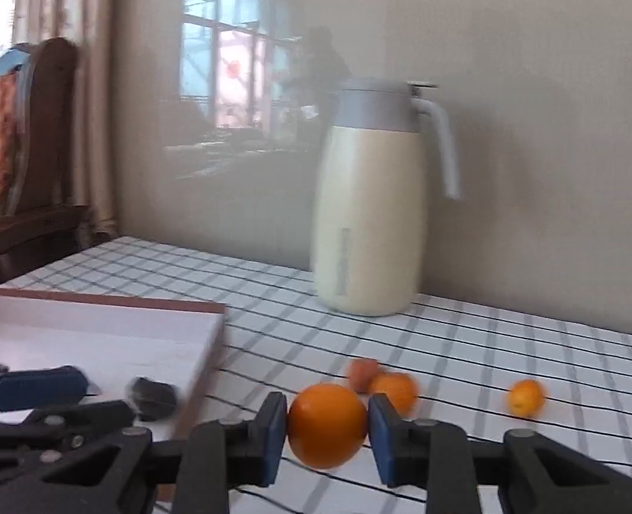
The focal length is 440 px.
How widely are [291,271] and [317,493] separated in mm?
417

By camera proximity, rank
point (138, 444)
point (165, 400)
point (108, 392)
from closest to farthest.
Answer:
point (138, 444)
point (165, 400)
point (108, 392)

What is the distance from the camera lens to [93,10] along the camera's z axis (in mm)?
680

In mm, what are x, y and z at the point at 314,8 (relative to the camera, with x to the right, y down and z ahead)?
(-5, -369, 579)

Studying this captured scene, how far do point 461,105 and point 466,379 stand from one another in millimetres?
351

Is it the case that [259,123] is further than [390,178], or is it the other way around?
[259,123]

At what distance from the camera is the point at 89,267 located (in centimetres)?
63.0

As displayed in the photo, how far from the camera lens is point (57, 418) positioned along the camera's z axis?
0.138 meters

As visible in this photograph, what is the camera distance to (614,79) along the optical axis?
0.438 m

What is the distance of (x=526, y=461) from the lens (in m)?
0.071

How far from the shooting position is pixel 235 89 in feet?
2.183

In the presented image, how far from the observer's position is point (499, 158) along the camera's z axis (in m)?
0.532

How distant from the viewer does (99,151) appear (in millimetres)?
772

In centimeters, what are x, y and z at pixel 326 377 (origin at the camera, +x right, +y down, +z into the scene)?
(0.9, 10.9, 39.3)

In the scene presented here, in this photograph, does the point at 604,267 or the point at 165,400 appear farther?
the point at 604,267

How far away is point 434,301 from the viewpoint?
1.860ft

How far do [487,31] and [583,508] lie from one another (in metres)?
0.584

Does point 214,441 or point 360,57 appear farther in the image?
point 360,57

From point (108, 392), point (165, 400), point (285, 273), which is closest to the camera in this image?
point (165, 400)

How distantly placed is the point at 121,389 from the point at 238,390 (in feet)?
0.347

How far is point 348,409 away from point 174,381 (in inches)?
11.14

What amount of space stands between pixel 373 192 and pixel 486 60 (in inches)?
9.77

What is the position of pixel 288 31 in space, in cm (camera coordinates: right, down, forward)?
(-4.3, -34.1, 60.5)
